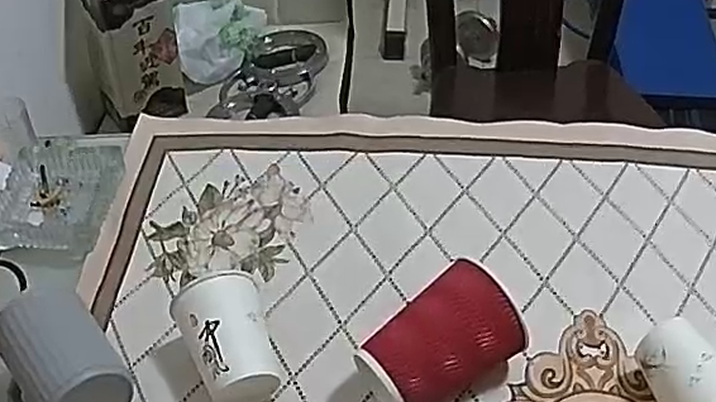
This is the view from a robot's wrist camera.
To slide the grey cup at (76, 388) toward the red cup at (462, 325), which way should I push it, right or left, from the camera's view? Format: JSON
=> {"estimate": "right"}
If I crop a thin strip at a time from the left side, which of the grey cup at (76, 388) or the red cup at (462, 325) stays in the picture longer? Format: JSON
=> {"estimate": "the red cup"}
